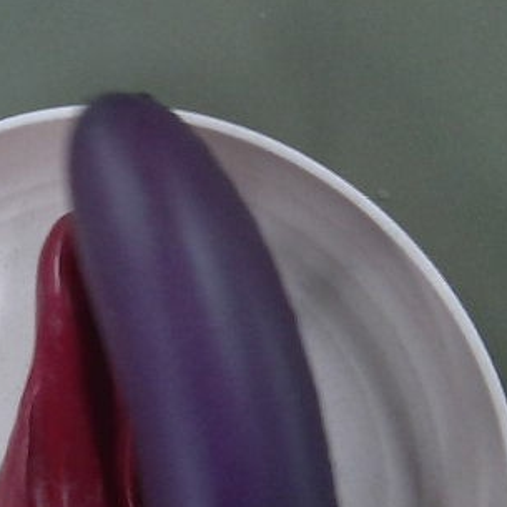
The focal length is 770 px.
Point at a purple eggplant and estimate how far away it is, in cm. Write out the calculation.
Position in the image: (185, 291)
Edges: (131, 418), (312, 382)
Size in the image = √((312 - 131)² + (418 - 382)²) = 185 px
Real size ≈ 4.2 cm
Distance from the camera = focal length × real size / size in the image = 770 × 4.2 / 185 = 17.5 cm
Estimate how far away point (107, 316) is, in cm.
18.1
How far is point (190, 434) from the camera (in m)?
0.167
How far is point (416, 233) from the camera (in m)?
0.199
